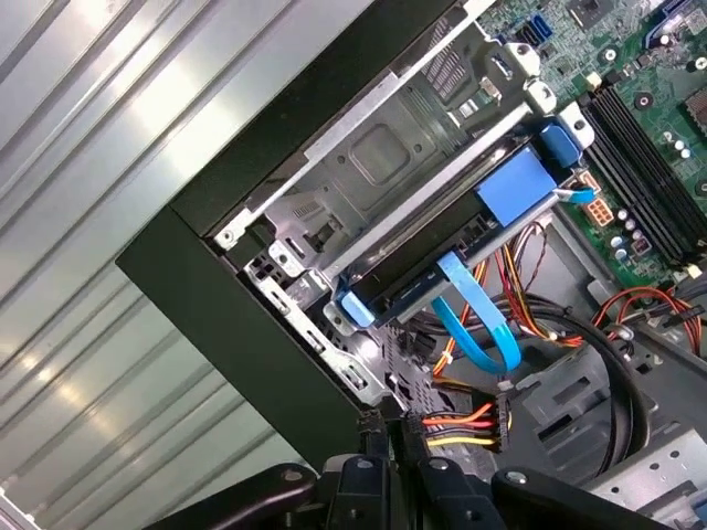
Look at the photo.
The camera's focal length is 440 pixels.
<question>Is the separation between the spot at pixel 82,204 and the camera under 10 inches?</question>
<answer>No</answer>
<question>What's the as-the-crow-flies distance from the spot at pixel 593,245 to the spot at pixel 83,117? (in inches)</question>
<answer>Roughly 15.9 inches</answer>
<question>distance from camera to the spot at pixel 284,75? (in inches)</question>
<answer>Roughly 12.7 inches</answer>
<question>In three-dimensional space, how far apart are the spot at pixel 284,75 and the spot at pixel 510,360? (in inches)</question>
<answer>Roughly 10.2 inches</answer>
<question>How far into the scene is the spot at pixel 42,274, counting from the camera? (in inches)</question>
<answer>Roughly 14.6 inches</answer>
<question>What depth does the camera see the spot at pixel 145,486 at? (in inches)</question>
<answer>Roughly 16.2 inches</answer>
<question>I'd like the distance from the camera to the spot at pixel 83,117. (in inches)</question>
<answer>Roughly 13.3 inches</answer>
